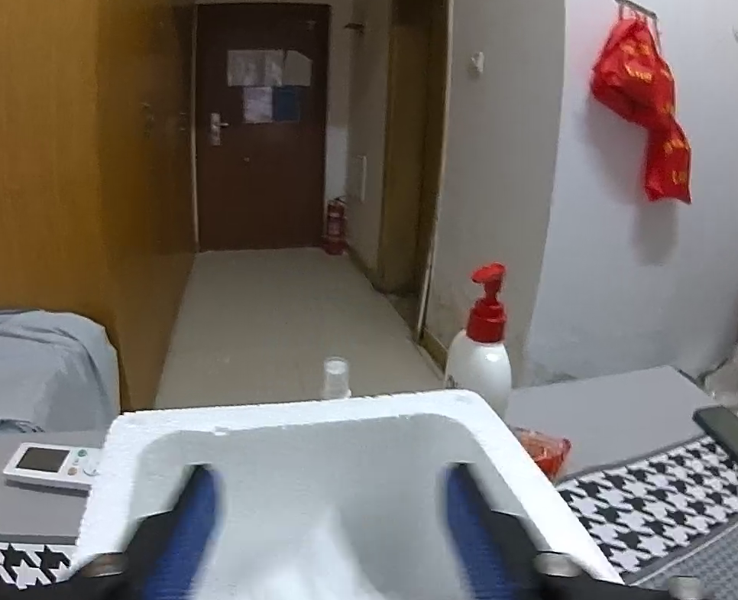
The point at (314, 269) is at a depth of 331.0 cm.
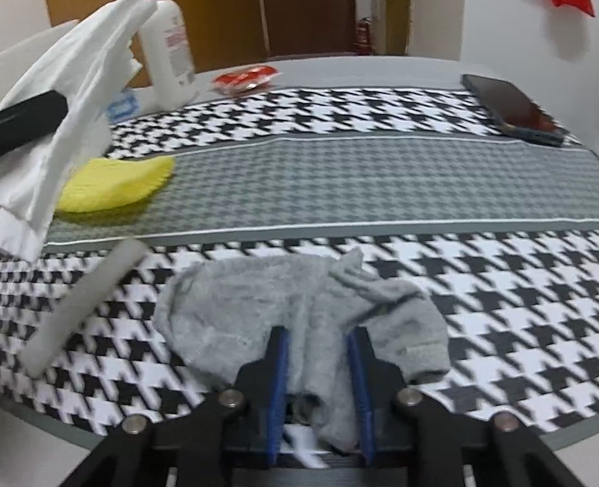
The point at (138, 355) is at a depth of 13.3 cm.
